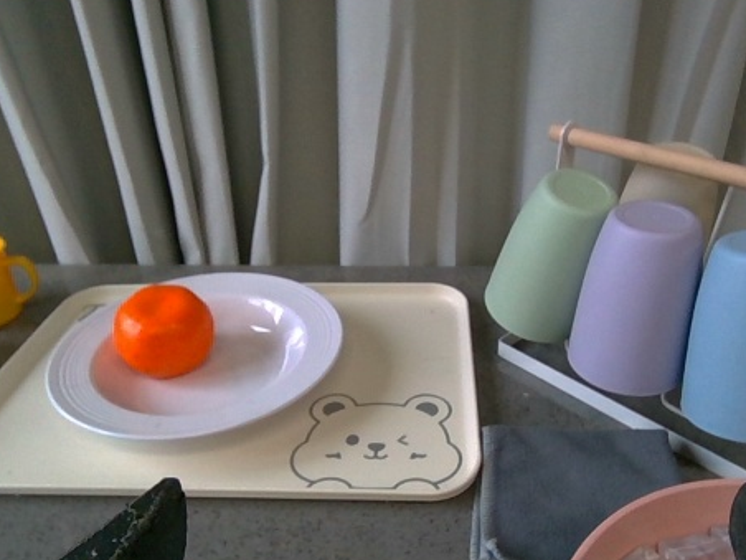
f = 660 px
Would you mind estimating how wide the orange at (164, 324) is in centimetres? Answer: 7.3 cm.
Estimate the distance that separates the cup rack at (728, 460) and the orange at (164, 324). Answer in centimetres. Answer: 40.5 cm.
